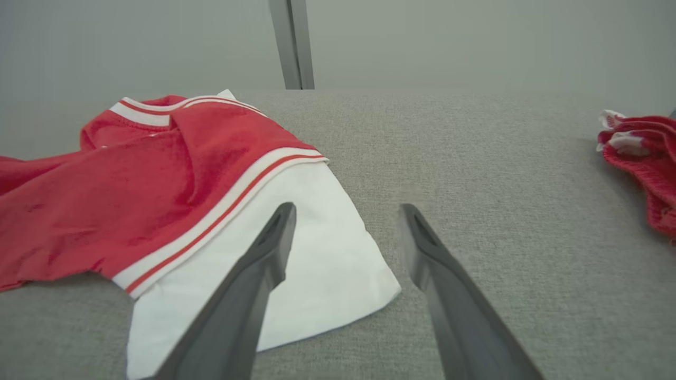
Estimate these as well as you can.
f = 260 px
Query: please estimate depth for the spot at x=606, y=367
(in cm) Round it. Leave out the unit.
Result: 11
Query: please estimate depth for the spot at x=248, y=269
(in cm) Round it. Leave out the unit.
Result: 8
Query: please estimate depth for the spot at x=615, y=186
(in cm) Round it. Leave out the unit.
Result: 19
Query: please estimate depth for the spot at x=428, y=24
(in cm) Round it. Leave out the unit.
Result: 54
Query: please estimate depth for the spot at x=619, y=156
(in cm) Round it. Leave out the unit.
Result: 20
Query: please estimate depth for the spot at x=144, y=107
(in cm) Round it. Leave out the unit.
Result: 22
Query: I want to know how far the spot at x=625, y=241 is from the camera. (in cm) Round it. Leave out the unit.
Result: 16
